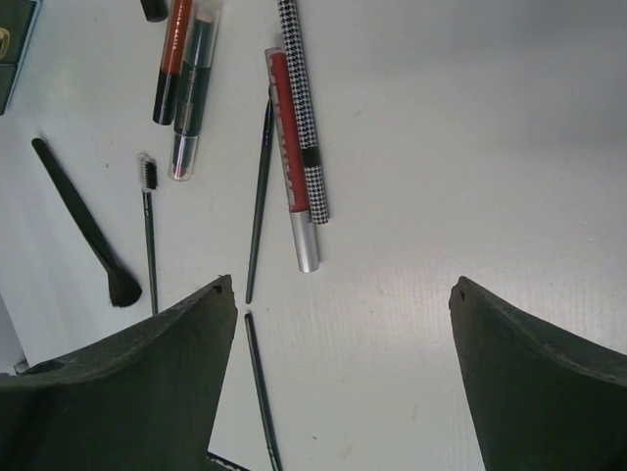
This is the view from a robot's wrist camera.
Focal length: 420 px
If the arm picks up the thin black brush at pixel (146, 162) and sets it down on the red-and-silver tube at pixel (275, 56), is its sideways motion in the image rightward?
Yes.
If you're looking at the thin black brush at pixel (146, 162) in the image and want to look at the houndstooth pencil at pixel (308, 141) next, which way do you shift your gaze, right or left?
Right.
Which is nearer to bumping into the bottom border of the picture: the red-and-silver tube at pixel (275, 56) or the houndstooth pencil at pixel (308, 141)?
The houndstooth pencil.
